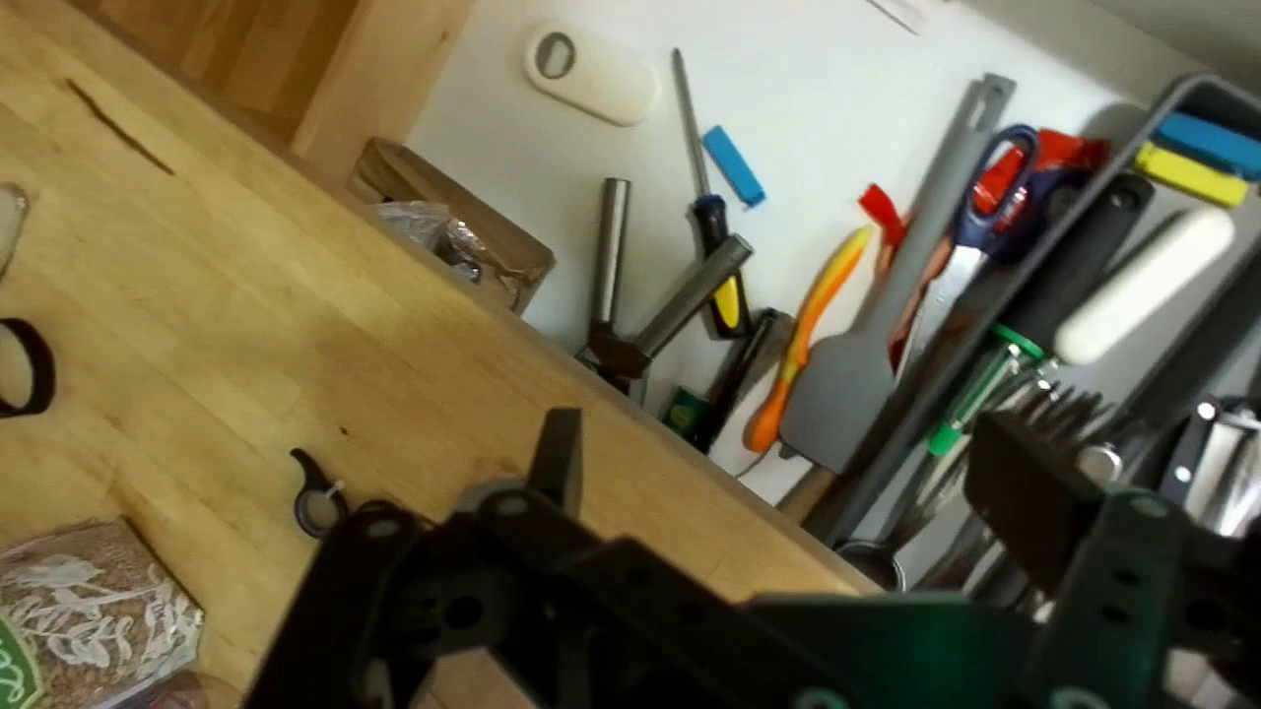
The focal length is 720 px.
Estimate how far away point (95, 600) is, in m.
0.354
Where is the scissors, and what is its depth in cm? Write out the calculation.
Pixel: (973, 249)
Edge pixels: (906, 369), (1028, 125)
Apparent size = √((1028 − 906)² + (369 − 125)²) = 273 px
Actual size ≈ 16.0 cm
Distance from the camera = focal length × actual size / apparent size = 720 × 16.0 / 273 = 42.2 cm
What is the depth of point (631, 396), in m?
0.496
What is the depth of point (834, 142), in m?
0.466
